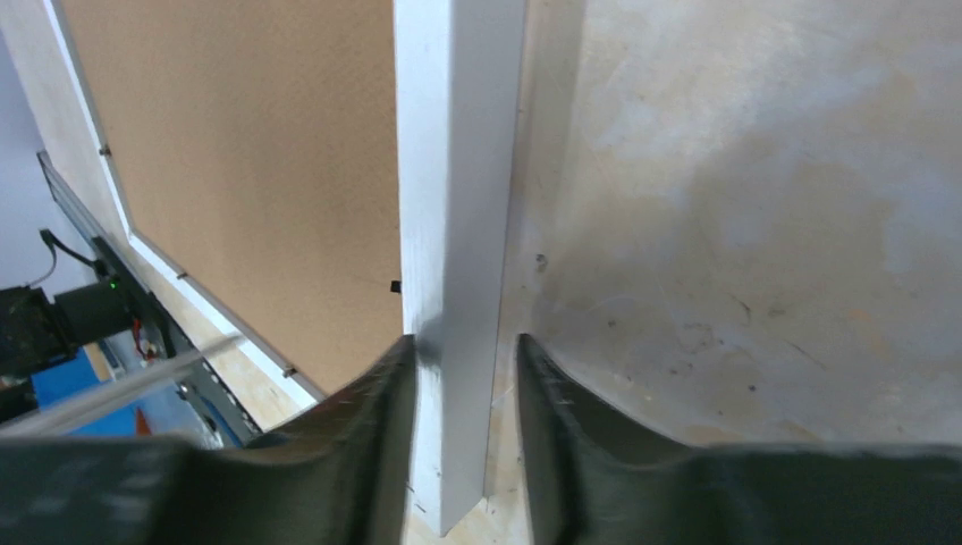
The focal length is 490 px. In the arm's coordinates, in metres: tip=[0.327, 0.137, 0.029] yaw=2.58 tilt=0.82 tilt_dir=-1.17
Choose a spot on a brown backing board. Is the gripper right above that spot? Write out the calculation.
Brown backing board: pixel (242, 87)
Where the gripper would land: (468, 343)
Error right in the image ≈ -0.112 m
Error up in the image ≈ 0.068 m
Image right, in the arm's axes = (cos(yaw), sin(yaw)) = (cos(2.58), sin(2.58)) = (-0.846, 0.533)
Image up, in the arm's axes = (-sin(yaw), cos(yaw)) = (-0.533, -0.846)
Move = error right * image right + error up * image up = -0.112 * (-0.846, 0.533) + 0.068 * (-0.533, -0.846) = (0.059, -0.117) m
New position = tip + move = (0.327, 0.137) + (0.059, -0.117) = (0.386, 0.020) m
Length of the move = sqrt(0.059^2 + (-0.117)^2) = 0.131 m
Lined up (within 0.02 m)? 0.131 >= 0.02, so no
